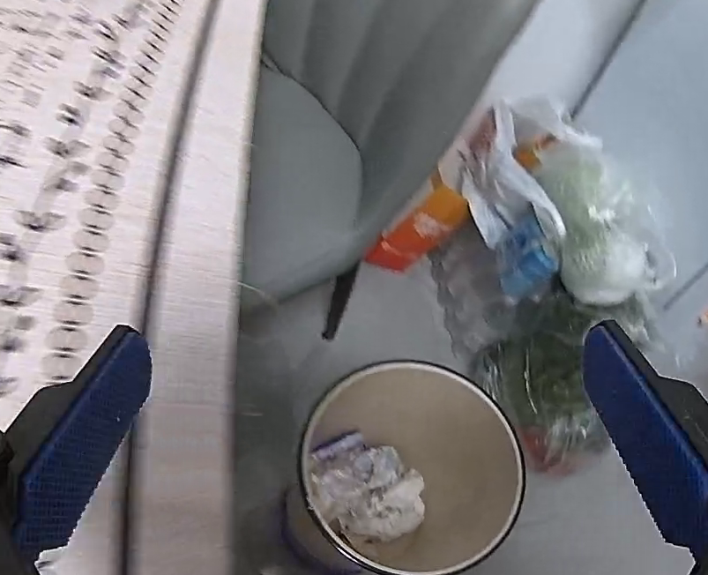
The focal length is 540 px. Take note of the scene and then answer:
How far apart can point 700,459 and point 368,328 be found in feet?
3.428

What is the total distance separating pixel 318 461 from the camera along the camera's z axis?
724 mm

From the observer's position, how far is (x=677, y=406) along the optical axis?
83 millimetres

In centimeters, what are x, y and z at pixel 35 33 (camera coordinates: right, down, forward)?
(-20.2, -14.8, 26.8)

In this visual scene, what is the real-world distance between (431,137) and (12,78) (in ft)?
1.344

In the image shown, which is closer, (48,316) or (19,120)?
(48,316)

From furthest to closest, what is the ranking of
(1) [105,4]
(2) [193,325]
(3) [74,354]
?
(1) [105,4], (2) [193,325], (3) [74,354]

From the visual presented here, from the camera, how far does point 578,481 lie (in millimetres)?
1056

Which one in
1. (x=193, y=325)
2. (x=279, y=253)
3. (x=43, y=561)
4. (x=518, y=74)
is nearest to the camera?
(x=43, y=561)

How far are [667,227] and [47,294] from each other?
94.7 centimetres

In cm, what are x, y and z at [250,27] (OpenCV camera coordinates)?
(-7.1, -17.2, 33.0)

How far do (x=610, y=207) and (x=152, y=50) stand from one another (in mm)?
757

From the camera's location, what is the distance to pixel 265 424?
37.54 inches

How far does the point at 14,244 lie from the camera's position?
0.200 meters

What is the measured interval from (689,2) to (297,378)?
99.8 cm

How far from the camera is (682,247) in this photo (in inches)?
32.04

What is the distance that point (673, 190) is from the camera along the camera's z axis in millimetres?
830

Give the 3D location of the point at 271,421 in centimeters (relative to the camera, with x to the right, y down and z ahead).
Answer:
(-14.8, 24.6, 95.9)

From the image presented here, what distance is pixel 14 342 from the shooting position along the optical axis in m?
0.180

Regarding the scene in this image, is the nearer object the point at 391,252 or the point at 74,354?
the point at 74,354

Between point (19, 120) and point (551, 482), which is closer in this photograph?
point (19, 120)

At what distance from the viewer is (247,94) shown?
29.2 cm

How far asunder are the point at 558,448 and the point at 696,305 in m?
0.351
